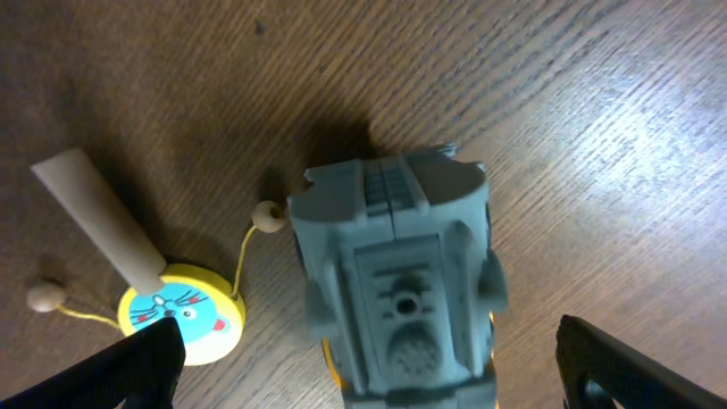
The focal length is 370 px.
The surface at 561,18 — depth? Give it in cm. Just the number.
12.1
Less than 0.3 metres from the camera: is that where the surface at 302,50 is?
Yep.
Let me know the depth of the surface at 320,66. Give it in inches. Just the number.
5.0
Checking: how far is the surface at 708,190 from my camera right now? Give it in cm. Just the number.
14.5
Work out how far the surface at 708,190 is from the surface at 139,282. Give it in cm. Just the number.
22.6
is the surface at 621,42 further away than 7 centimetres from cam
Yep.
